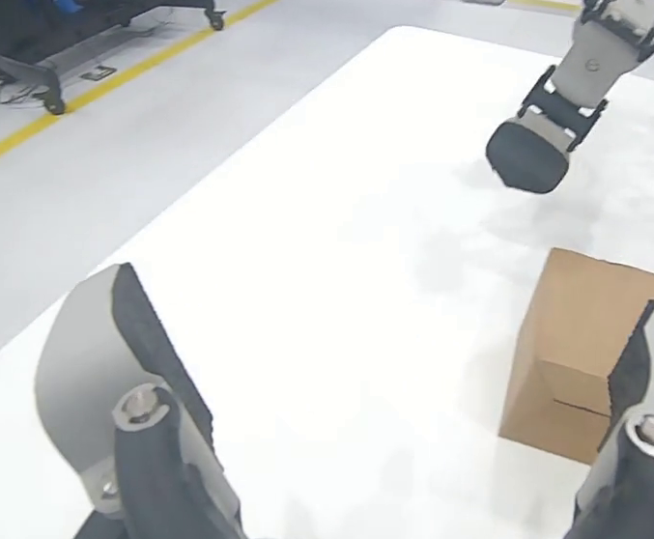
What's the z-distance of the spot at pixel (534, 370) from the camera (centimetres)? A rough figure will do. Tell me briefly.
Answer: The spot at pixel (534, 370) lies at roughly 20 cm from the camera.
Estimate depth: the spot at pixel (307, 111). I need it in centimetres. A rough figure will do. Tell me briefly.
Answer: Relative to the camera, the spot at pixel (307, 111) sits at a depth of 52 cm.
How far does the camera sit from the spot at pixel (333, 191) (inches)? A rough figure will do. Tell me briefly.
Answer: The distance between the lens and the spot at pixel (333, 191) is 17 in.
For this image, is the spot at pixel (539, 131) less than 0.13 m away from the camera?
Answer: no
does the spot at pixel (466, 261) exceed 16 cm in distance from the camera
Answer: yes
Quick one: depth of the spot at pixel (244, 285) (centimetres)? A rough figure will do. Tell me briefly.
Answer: The spot at pixel (244, 285) lies at roughly 35 cm from the camera.
